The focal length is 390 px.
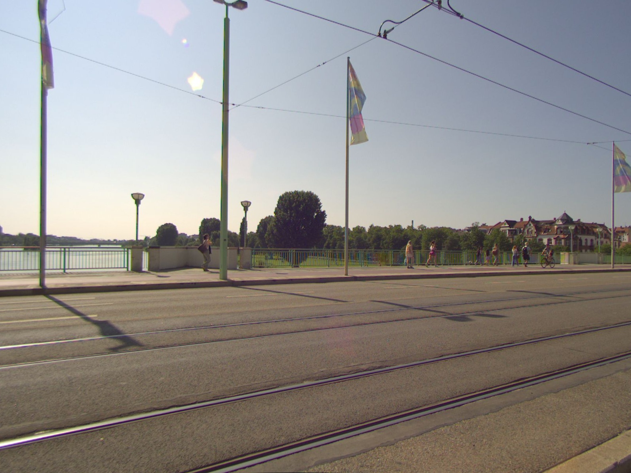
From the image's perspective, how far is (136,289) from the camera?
41.1 feet

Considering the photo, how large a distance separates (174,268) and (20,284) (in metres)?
6.87

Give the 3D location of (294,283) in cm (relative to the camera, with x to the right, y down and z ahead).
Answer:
(-81, 169, 1453)

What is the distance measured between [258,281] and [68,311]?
7964 mm

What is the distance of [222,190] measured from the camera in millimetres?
15118

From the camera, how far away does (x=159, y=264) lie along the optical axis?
60.5ft

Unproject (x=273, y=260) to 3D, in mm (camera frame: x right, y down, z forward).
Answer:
(-2361, 1298, 21495)

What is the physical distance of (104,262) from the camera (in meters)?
17.1

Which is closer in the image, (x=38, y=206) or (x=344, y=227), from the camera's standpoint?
(x=38, y=206)

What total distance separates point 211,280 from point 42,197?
601 cm

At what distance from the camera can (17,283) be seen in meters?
11.7

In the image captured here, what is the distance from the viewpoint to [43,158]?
12038 millimetres

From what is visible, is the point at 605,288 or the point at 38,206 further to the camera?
the point at 605,288

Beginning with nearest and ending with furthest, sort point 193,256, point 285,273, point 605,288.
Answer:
point 605,288, point 285,273, point 193,256

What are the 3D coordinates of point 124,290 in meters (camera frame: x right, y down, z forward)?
(-6.01, 1.63, 11.97)

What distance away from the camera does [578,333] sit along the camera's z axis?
6.41 m

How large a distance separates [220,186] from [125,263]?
6.31 meters

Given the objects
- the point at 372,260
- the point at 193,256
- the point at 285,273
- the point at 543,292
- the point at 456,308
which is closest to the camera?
the point at 456,308

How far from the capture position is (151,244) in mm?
17864

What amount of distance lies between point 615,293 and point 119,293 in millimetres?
14488

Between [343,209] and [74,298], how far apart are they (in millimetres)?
11720

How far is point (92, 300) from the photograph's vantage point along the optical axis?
960 cm

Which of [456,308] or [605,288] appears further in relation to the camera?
[605,288]
